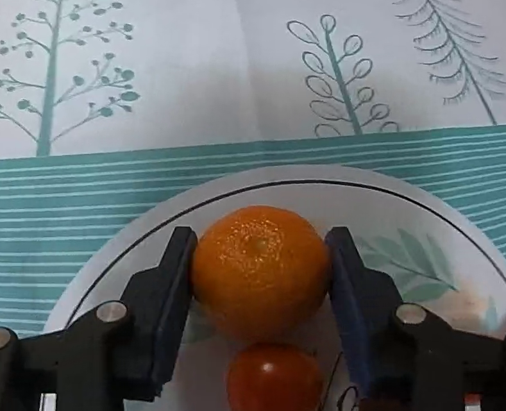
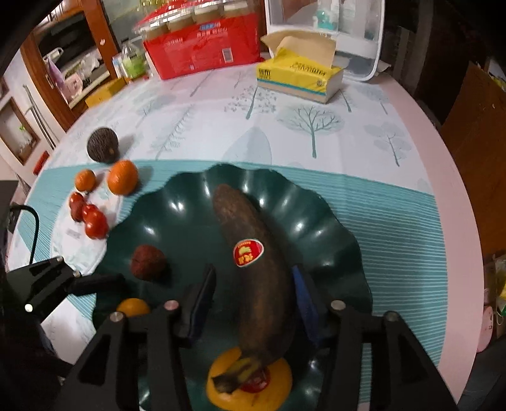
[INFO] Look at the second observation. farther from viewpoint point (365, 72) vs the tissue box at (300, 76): point (365, 72)
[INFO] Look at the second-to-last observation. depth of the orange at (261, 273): 0.10 meters
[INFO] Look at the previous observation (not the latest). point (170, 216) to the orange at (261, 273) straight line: 0.05 meters
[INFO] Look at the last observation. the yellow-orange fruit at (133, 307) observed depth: 0.12 meters
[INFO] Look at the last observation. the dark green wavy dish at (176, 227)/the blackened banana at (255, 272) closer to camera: the blackened banana
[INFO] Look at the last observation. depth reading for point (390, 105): 0.26 meters
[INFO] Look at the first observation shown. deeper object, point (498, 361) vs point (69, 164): point (69, 164)
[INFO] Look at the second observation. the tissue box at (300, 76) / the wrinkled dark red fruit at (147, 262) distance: 0.32 meters
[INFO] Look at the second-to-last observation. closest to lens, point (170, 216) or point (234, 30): point (170, 216)
